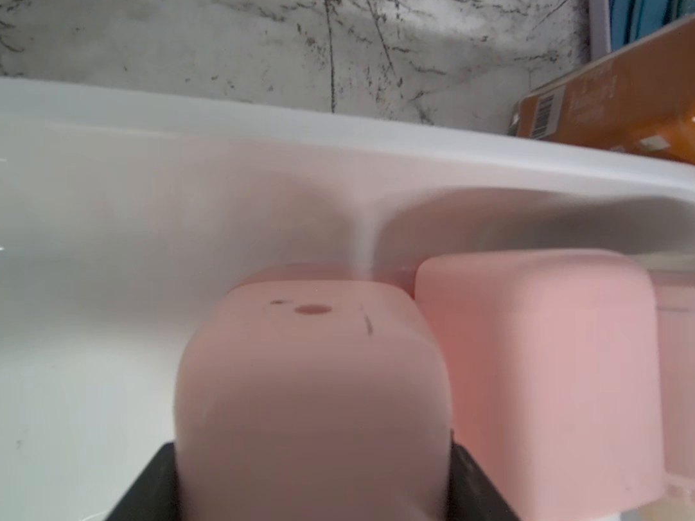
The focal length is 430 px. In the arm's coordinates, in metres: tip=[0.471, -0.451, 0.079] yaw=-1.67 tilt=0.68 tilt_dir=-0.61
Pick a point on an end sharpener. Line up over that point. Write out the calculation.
End sharpener: pixel (309, 394)
Where the gripper would land: (304, 463)
Gap right in the picture ≈ -0.009 m
Gap up in the picture ≈ 0.021 m
Picture right, in the arm's axes = (cos(yaw), sin(yaw)) = (cos(-1.67), sin(-1.67)) = (-0.099, -0.995)
Picture up, in the arm's axes = (-sin(yaw), cos(yaw)) = (0.995, -0.099)
Move = gap right * picture right + gap up * picture up = -0.009 * (-0.099, -0.995) + 0.021 * (0.995, -0.099) = (0.022, 0.007) m
New position = tip + move = (0.471, -0.451) + (0.022, 0.007) = (0.493, -0.444) m
Distance to move = sqrt(0.022^2 + 0.007^2) = 0.023 m
Lined up before the move (within 0.02 m)? 0.023 >= 0.02, so no
